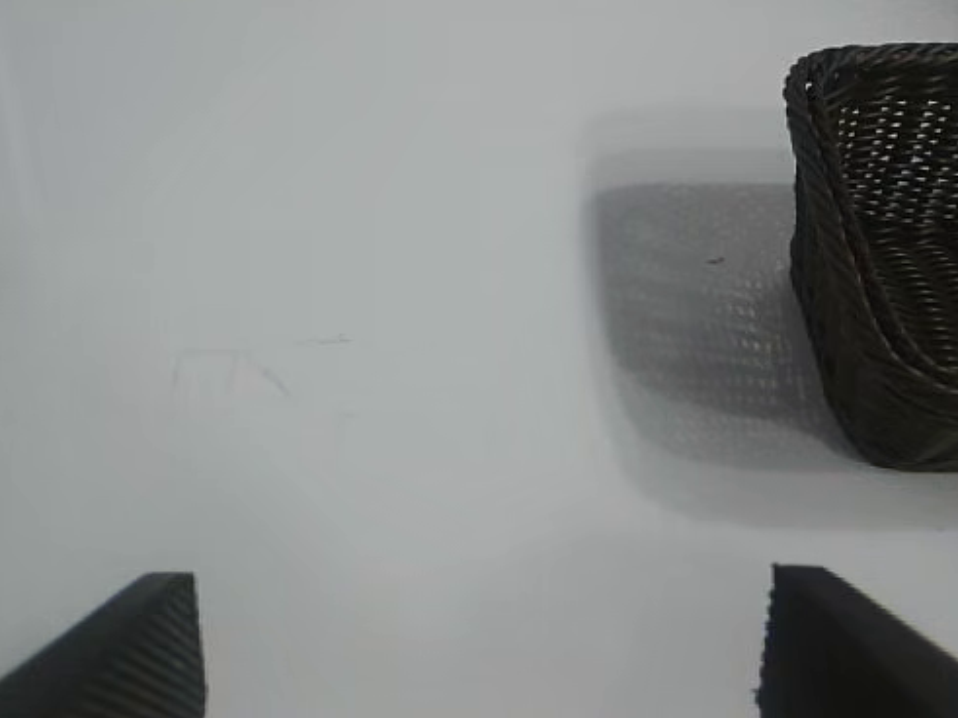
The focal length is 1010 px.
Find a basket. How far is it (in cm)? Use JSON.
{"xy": [945, 155], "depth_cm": 47.4}
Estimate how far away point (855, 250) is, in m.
0.378
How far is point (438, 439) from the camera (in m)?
0.425
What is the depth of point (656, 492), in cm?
41.5
